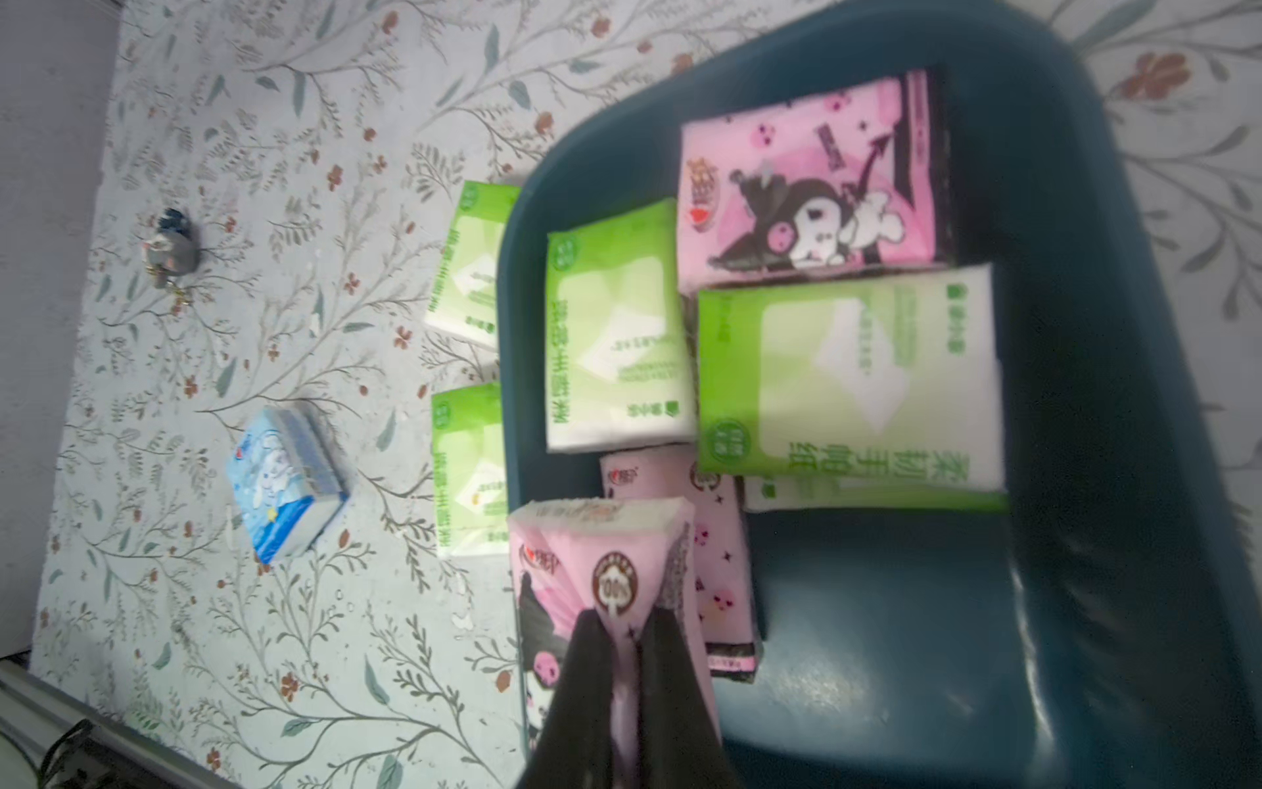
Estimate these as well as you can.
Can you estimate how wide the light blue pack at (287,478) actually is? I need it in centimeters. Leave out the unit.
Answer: 6.1
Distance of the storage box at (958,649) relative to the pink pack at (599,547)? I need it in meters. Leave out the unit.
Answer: 0.130
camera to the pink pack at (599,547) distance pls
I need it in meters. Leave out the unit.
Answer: 0.101
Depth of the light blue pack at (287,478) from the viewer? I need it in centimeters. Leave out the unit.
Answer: 25.5
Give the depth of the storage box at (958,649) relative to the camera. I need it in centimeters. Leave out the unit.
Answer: 14.4
